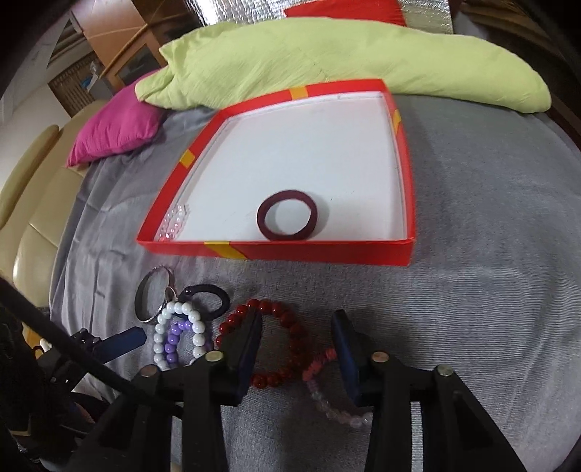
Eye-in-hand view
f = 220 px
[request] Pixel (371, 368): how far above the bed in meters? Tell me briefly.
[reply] Measured up from the bed, pixel (371, 368) is at 0.048 m.
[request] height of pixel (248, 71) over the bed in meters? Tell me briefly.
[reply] Measured up from the bed, pixel (248, 71) is at 0.064 m.
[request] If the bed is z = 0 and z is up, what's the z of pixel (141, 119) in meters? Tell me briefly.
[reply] Measured up from the bed, pixel (141, 119) is at 0.085 m.
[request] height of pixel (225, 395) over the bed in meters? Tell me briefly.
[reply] Measured up from the bed, pixel (225, 395) is at 0.068 m.
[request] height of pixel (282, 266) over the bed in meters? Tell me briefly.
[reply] Relative to the bed, the height of pixel (282, 266) is 0.000 m.
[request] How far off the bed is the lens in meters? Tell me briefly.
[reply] The camera is 0.137 m above the bed.
